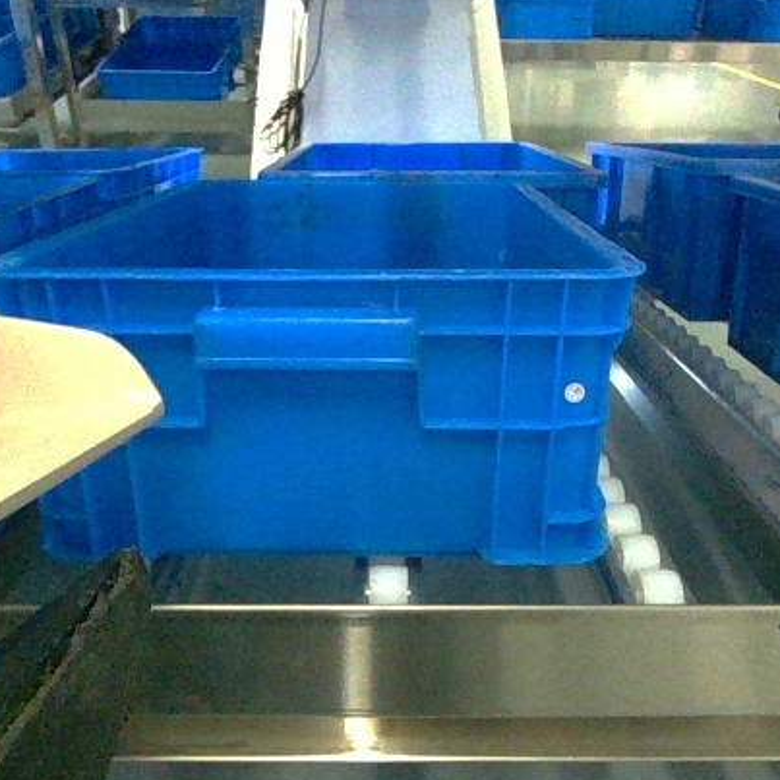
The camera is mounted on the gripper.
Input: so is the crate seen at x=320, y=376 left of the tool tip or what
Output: yes
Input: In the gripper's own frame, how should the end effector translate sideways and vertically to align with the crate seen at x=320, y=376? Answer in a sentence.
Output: It's 0.05 meters left and 0.11 meters down in the gripper's frame.
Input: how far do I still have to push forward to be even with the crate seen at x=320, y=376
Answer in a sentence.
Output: The approach-axis offset between the TCP and the crate seen at x=320, y=376 is 0.26 meters.
